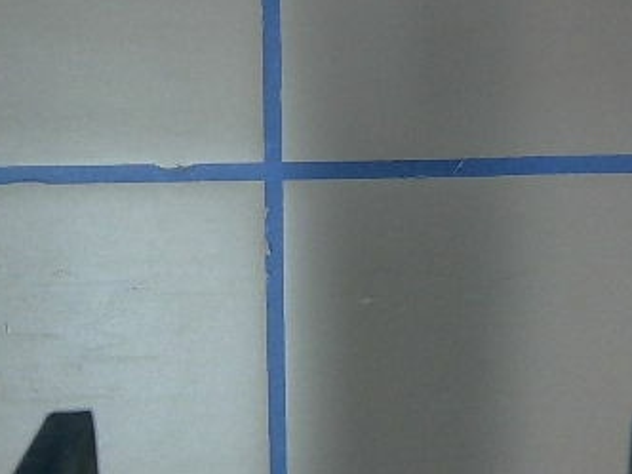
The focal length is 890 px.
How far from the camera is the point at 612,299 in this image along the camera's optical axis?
49.6cm

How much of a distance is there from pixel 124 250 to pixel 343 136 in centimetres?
13.4

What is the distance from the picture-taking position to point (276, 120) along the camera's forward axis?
1.551ft

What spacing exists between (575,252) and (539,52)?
0.110 m

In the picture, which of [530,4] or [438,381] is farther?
[438,381]

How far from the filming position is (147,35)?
462 mm

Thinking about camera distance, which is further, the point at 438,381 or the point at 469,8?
the point at 438,381

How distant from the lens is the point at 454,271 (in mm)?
491

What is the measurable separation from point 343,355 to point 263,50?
0.567ft

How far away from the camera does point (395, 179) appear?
480 mm

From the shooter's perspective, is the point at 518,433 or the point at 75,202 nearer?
the point at 75,202

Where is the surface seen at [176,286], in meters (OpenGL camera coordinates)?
(-0.077, -0.027, -0.490)

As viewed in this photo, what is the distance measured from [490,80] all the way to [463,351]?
0.149 meters

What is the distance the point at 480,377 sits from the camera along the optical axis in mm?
504

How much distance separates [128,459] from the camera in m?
0.510

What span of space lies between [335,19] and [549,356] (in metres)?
0.220

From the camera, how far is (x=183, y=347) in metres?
0.497

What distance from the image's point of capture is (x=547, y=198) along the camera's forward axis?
0.484 m

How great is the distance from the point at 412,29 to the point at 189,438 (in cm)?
25.8

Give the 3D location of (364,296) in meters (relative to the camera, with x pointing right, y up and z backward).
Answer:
(0.027, -0.032, -0.493)

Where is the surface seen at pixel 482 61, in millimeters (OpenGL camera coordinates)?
(87, 92, -468)
